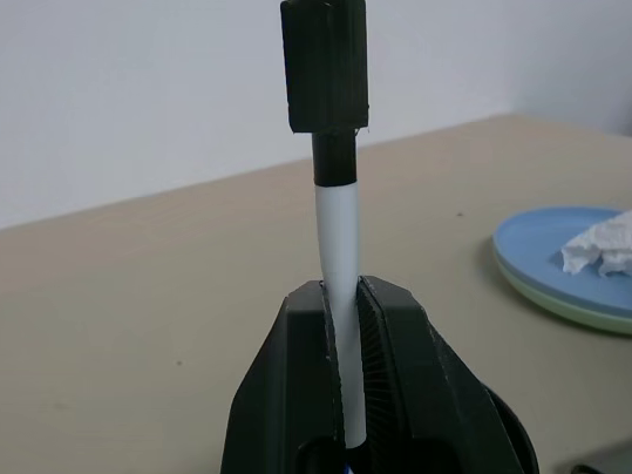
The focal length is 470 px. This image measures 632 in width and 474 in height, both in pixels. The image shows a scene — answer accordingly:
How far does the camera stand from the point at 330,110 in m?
0.083

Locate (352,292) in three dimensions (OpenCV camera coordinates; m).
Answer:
(0.007, 0.011, 0.093)

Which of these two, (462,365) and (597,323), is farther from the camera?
(597,323)

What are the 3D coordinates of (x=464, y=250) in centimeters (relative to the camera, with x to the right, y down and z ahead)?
(13.9, 1.3, 43.2)

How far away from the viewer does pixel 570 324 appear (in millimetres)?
335

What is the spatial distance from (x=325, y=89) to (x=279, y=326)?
0.042 m

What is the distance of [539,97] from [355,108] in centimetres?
91.0

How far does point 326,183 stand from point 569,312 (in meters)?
0.295

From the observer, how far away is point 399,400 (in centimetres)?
6.2

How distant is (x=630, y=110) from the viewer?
960mm

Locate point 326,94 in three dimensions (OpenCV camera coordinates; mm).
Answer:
(2, -25, 82)

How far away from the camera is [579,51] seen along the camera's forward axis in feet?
2.807

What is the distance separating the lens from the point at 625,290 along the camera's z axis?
35.1cm

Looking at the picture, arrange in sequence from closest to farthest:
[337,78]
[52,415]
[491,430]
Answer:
[491,430] → [337,78] → [52,415]

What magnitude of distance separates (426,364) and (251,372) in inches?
1.01

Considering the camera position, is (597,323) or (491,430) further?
(597,323)

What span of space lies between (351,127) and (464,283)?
1.072 ft

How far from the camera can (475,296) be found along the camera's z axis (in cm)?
37.0

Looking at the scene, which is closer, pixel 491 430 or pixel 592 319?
pixel 491 430

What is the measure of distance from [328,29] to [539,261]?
0.372 m

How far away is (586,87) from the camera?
2.941 feet

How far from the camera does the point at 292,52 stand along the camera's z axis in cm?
8.3

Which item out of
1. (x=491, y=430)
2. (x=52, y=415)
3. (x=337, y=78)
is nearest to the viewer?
(x=491, y=430)
